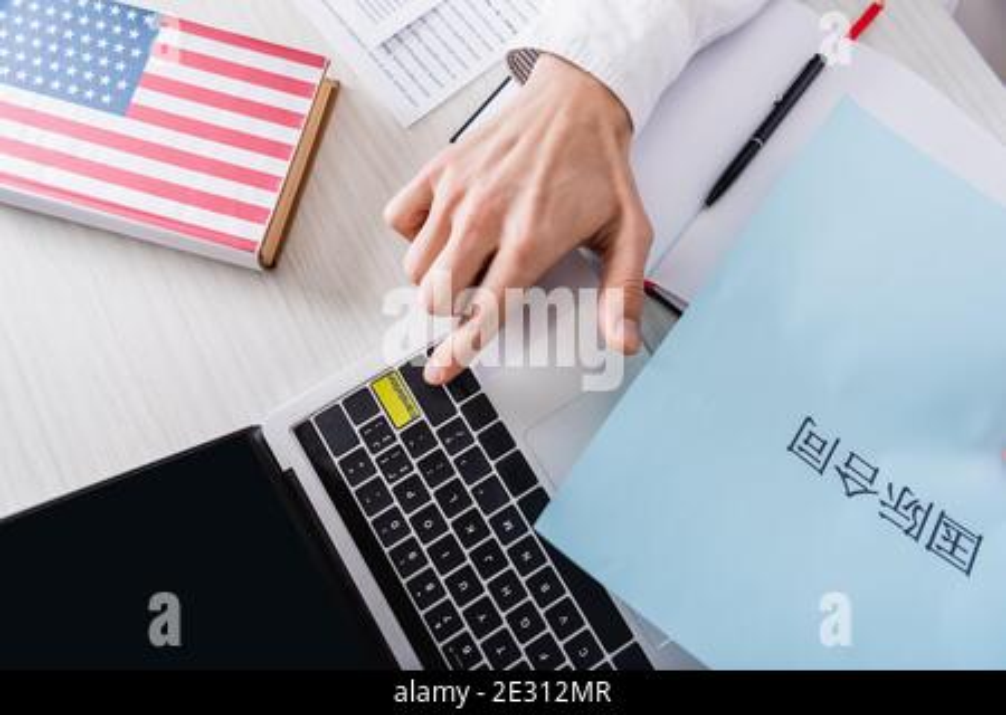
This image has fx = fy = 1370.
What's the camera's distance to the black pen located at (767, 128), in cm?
Around 76.1 cm.
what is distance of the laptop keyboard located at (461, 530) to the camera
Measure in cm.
Looks like 73.2 cm.
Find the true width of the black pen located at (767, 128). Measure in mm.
About 8 mm, judging by the image.
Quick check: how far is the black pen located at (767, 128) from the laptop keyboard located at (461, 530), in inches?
roughly 11.0 in
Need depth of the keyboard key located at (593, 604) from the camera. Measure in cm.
The depth is 72.4 cm.
